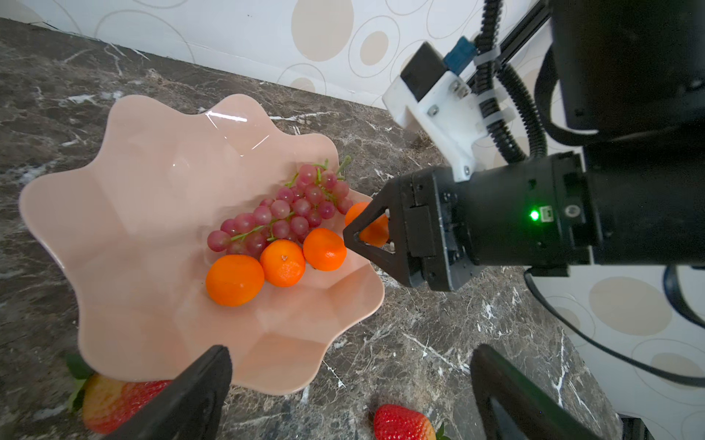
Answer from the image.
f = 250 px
Find x, y, z, in cm, such that the tangerine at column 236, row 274 is at the fingertip point plus (x, y, z) along the camera axes x right, y down, z forward. [-8.9, -1.0, 10.2]
